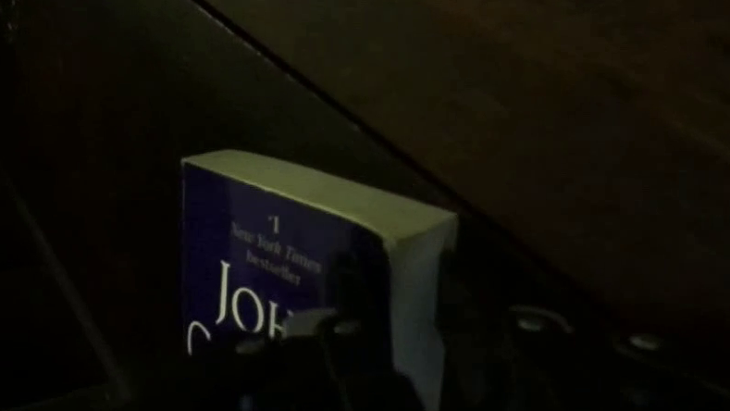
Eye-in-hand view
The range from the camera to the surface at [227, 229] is 201 mm.
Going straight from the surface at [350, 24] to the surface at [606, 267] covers 101 mm.
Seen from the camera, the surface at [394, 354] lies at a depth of 163 mm.
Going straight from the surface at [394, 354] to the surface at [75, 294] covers 332 mm.
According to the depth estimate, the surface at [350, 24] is 202 mm from the camera.
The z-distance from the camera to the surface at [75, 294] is 428 mm.
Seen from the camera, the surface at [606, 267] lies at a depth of 151 mm.
